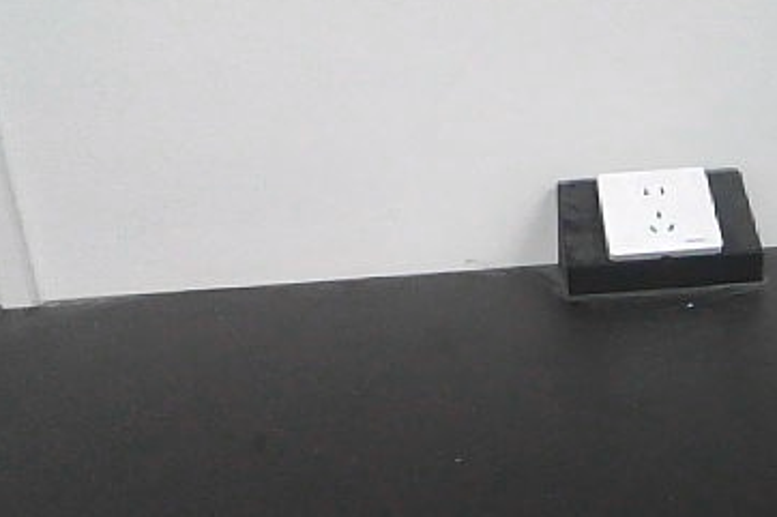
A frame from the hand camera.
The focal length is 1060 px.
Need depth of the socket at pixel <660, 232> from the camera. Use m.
0.786 m from the camera.

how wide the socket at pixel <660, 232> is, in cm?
8.4 cm, roughly.

